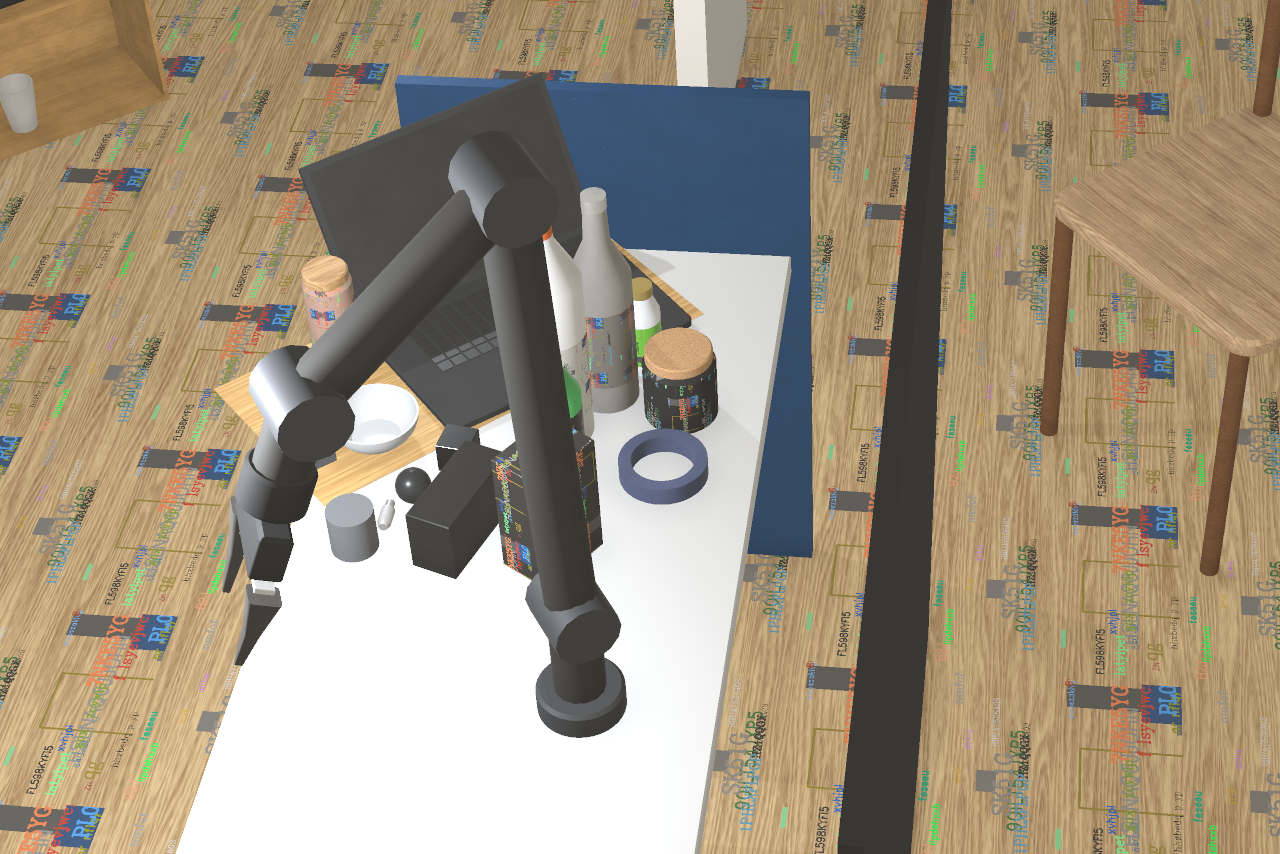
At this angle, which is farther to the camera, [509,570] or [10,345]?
[10,345]

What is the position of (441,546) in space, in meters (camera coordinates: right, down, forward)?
(-0.223, 0.134, 2.815)

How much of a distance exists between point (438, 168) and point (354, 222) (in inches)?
5.21

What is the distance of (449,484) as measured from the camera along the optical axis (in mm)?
2841

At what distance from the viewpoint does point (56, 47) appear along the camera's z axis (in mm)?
4899

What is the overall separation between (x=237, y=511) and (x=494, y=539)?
568 millimetres

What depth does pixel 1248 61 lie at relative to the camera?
474.3 centimetres

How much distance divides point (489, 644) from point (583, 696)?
0.559ft

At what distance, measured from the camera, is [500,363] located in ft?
10.174

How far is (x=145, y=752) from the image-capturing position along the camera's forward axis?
3.598 meters

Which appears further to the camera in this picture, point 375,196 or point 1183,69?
point 1183,69

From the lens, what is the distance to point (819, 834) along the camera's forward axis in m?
3.425

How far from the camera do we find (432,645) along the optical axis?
9.083 ft

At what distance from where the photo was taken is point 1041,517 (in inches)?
151.98

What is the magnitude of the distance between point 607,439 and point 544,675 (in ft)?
1.365

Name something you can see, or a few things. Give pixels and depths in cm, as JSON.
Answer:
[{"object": "block", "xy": [454, 512], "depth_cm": 280.7}]

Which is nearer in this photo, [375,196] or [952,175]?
[375,196]

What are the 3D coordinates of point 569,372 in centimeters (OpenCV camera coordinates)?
(-8.2, -6.3, 291.7)
